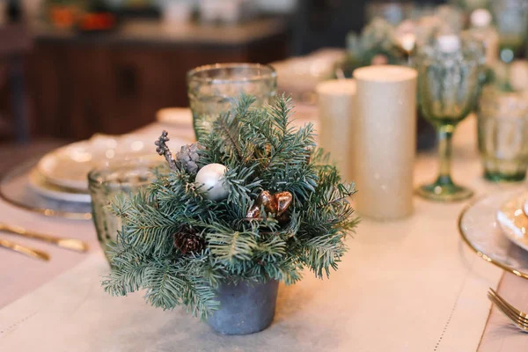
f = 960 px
Find the depth of the white pillar candle at pixel <384, 140>.
1: 20.5 inches
2: 41.0 inches
3: 5.1 inches
4: 10.3 inches

2

depth from camera for the stacked plate at pixel <84, 159>
1: 25.1 inches
2: 179.7 inches
3: 48.4 inches
4: 93.2 inches

3

How far is the white pillar candle at pixel <384, 140> located from the spot at <141, 174>?
1: 10.5 inches
2: 2.9 inches
3: 5.5 inches

1

